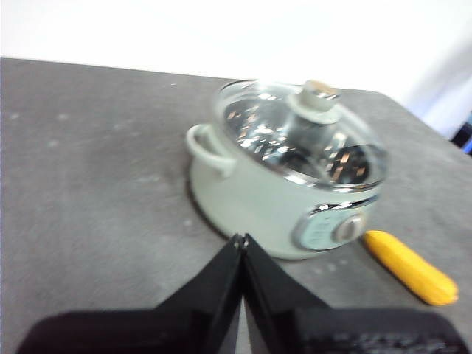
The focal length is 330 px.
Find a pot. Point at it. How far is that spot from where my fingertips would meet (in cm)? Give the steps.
Where the fingertips would meet: at (241, 245), depth ≈ 13.3 cm
Pot: at (262, 184), depth ≈ 35.0 cm
Forward = object depth - fingertip depth = 35.0 - 13.3 = 21.7 cm
Right of the fingertips ≈ 2.3 cm
Down from the fingertips ≈ -1.9 cm
Total distance = √(forward² + right² + down²) = √(21.7² + 2.3² + (-1.9)²) = 21.9 cm
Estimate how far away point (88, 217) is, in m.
0.40
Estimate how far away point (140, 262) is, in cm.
37.2
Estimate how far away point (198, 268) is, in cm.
38.9
